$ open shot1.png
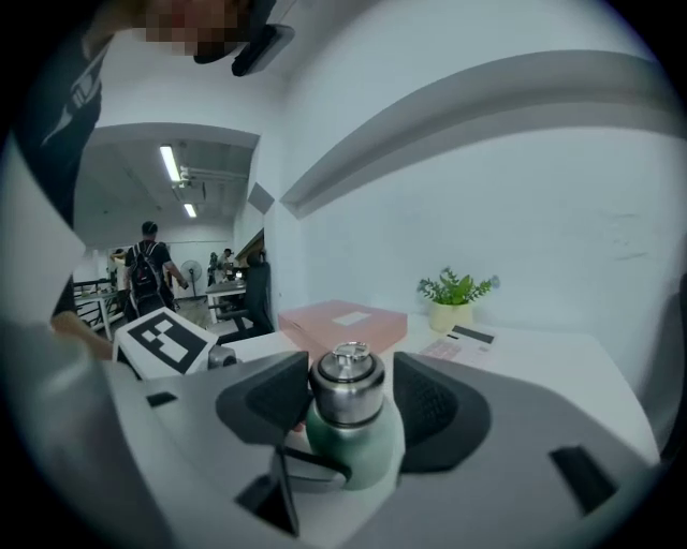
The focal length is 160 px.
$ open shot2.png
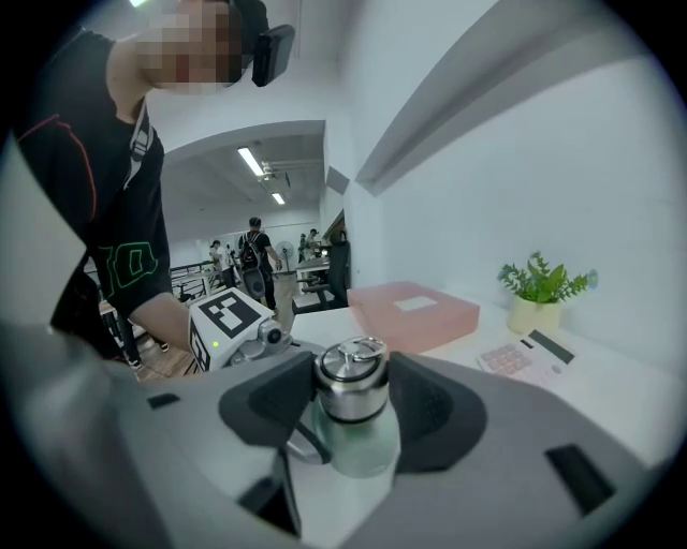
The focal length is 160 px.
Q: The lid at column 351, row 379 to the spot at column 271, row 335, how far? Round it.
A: 4 inches
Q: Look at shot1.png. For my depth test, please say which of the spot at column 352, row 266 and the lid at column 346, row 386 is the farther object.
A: The spot at column 352, row 266
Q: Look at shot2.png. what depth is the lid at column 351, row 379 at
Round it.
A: 3 inches
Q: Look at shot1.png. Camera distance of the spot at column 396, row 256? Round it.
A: 25 inches
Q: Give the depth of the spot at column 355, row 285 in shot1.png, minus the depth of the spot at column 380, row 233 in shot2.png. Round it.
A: -16 inches
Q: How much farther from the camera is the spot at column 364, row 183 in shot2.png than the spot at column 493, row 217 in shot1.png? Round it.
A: 33 inches
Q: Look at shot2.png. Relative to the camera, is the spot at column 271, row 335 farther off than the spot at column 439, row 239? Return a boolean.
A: False
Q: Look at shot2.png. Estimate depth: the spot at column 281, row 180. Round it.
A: 149 inches
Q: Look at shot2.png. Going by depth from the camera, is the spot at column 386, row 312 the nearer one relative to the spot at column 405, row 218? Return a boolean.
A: True
